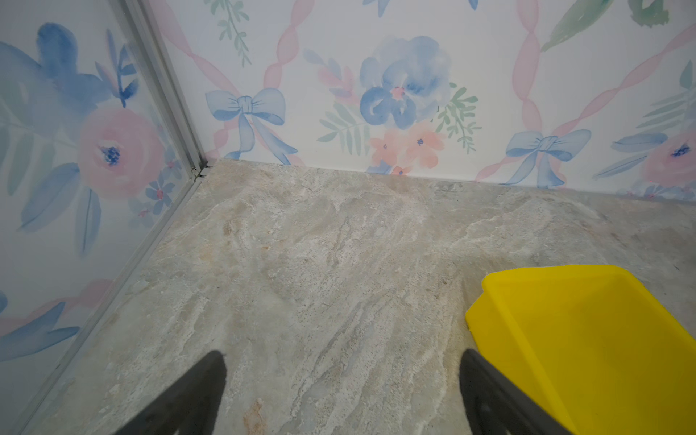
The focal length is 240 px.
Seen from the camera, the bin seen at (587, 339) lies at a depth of 0.30 m.
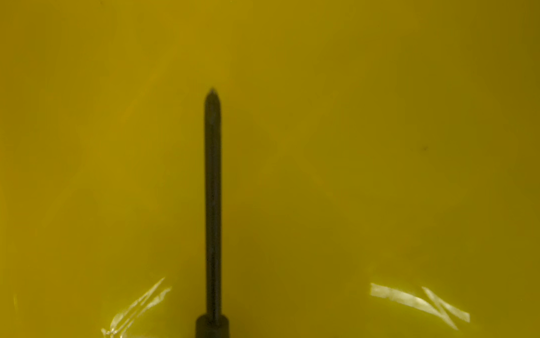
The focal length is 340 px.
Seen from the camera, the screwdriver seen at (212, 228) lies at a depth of 0.08 m.
